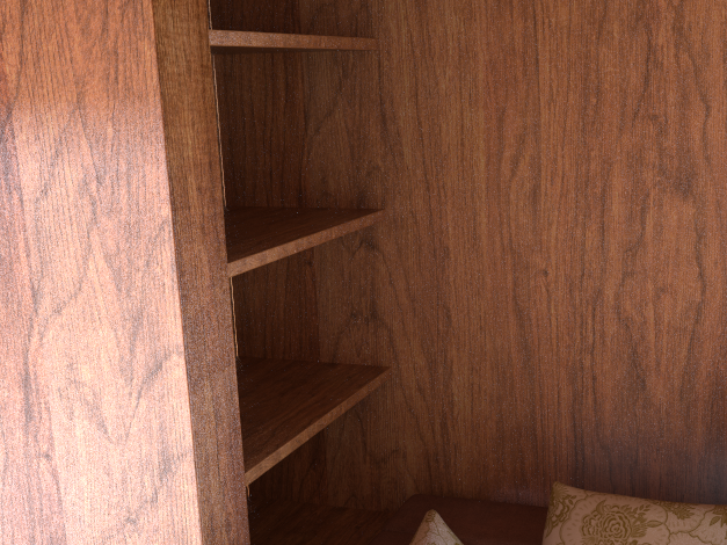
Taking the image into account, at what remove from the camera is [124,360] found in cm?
171

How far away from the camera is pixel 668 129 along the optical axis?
82.6 inches

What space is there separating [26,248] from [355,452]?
108 cm

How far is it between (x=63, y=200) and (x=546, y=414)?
46.4 inches

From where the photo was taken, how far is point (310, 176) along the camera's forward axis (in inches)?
96.5

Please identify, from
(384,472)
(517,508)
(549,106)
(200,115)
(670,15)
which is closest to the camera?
(200,115)

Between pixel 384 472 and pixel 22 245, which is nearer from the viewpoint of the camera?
pixel 22 245

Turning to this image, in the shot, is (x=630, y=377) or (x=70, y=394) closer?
(x=70, y=394)

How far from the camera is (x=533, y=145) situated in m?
2.22

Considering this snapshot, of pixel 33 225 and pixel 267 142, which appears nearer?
pixel 33 225

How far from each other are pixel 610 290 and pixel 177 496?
1.03m

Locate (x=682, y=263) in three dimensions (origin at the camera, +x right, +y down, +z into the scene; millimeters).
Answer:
(677, -20, 2135)

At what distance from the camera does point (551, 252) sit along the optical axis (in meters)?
2.25

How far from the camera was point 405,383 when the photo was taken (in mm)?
2455

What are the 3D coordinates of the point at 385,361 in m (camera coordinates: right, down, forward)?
(0.05, 0.21, 2.46)

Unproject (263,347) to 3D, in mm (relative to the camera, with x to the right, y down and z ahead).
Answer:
(-246, 187, 2591)

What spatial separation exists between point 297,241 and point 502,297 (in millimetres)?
556

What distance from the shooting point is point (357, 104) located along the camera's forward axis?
2366mm

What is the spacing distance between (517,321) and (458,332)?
0.48 feet

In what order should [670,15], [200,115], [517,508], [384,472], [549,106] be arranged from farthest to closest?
[384,472] > [517,508] > [549,106] > [670,15] > [200,115]

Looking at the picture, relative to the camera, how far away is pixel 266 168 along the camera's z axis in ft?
8.17

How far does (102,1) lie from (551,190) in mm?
1036

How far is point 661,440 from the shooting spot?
223 cm
